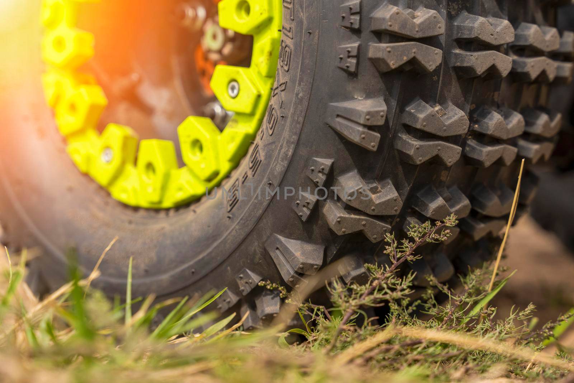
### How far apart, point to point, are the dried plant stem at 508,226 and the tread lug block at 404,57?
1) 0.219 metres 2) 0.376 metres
1

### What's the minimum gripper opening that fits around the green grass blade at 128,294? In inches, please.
0.2 inches

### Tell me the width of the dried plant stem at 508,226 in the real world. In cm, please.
0.3 centimetres

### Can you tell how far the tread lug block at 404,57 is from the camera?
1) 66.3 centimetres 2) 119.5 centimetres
1

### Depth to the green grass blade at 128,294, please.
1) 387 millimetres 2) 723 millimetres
2

